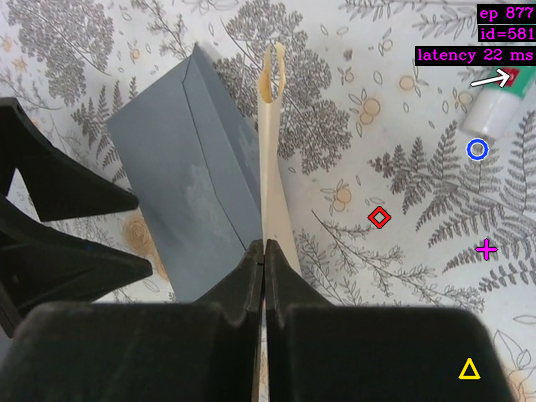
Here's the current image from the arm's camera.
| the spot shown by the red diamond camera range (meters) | 0.22 |
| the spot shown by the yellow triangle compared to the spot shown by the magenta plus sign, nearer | spot shown by the yellow triangle |
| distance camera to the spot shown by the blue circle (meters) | 0.19 |
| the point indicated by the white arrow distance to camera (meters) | 0.16 |
